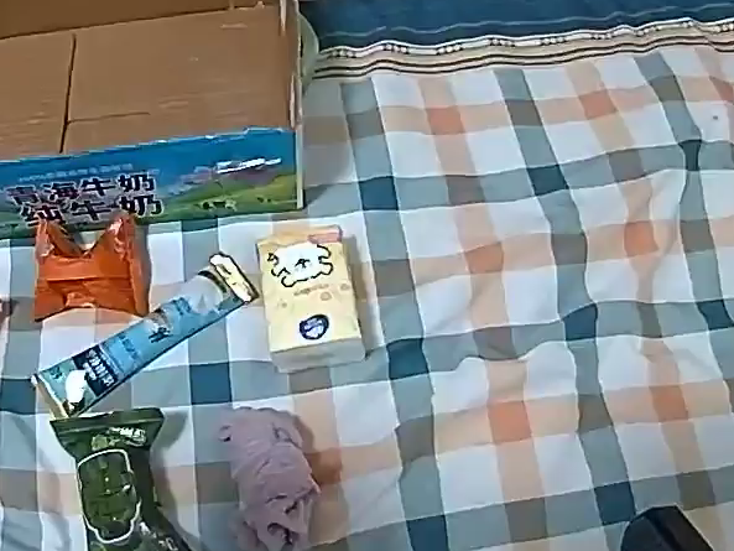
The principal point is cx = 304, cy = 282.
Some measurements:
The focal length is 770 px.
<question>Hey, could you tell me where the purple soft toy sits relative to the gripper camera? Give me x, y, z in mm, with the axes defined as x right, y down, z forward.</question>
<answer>-21, 101, 503</answer>
